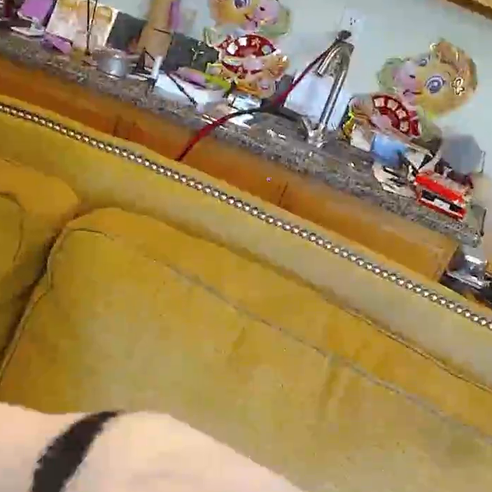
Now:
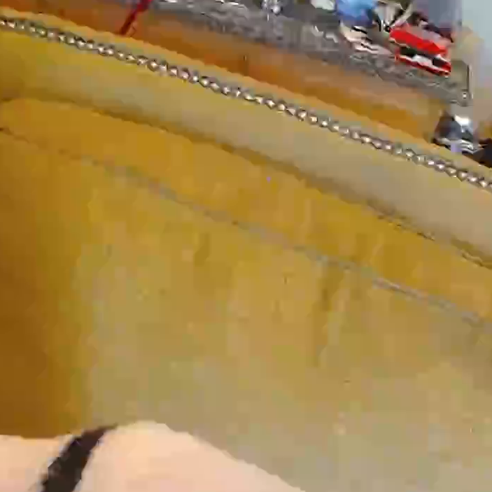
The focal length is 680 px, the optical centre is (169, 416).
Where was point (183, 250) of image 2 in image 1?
[224, 338]
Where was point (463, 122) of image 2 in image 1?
[473, 261]
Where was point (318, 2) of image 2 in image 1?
[356, 142]
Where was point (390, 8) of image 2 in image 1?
[420, 153]
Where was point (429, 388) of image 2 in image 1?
[401, 463]
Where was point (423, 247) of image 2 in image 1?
[409, 357]
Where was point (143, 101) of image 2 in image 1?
[203, 220]
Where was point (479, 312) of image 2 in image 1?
[446, 410]
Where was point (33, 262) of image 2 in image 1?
[110, 332]
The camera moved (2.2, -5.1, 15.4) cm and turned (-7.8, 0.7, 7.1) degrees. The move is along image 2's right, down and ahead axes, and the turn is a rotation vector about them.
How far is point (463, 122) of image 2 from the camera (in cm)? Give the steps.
In image 1: (473, 261)
Lens distortion: too large to triangulate
Depth by eye ≈ 138.7 cm
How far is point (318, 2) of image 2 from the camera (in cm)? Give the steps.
In image 1: (356, 142)
Lens distortion: too large to triangulate
Depth by eye ≈ 165.9 cm
